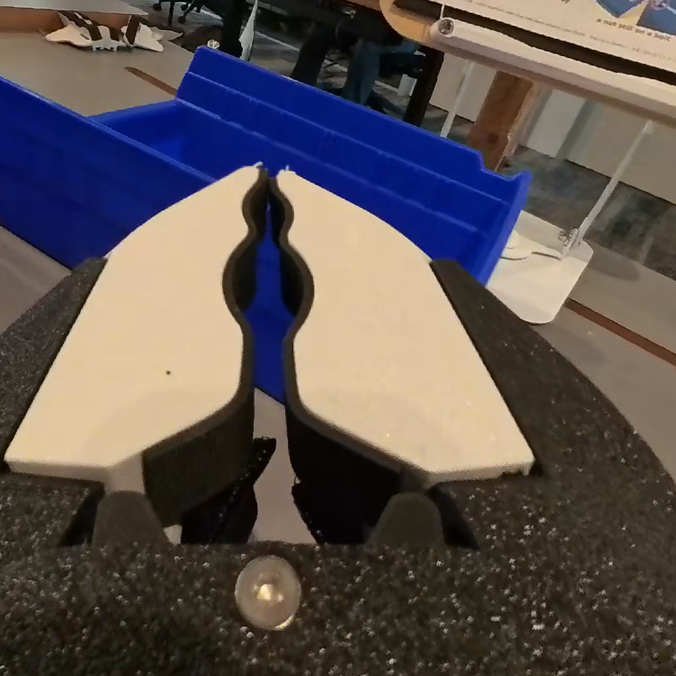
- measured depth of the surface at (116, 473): 6.4 cm.
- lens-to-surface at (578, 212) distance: 282.0 cm.
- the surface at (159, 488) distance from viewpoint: 6.9 cm.
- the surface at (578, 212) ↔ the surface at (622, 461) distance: 305.1 cm.
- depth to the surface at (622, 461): 7.3 cm.
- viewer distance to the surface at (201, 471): 7.3 cm.
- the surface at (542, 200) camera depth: 280.3 cm.
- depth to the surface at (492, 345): 8.4 cm.
